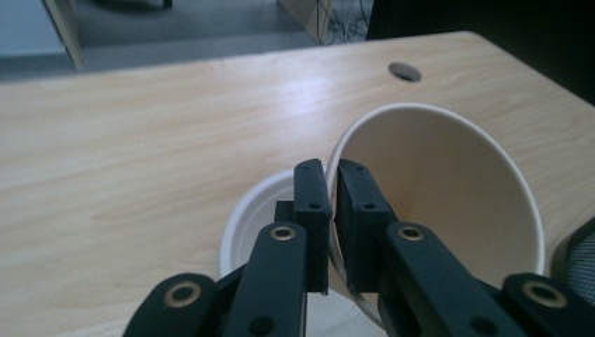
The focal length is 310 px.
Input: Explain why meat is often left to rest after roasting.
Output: Resting lets the juices settle back into the meat so that fewer run out when it is cut.
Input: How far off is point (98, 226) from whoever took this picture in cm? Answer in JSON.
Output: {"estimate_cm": 21.8}
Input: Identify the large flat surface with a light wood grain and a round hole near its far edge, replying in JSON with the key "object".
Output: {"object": "desk"}
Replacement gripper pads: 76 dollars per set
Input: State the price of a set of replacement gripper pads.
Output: A set of replacement gripper pads costs 76 dollars.
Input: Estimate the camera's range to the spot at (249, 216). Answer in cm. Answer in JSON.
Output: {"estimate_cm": 19.3}
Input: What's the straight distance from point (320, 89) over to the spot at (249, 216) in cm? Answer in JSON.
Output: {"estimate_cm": 23.1}
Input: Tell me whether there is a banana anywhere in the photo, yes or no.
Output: No, there isn't one.
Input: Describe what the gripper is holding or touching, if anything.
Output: The gripper is pinching the rim of a pale cup.
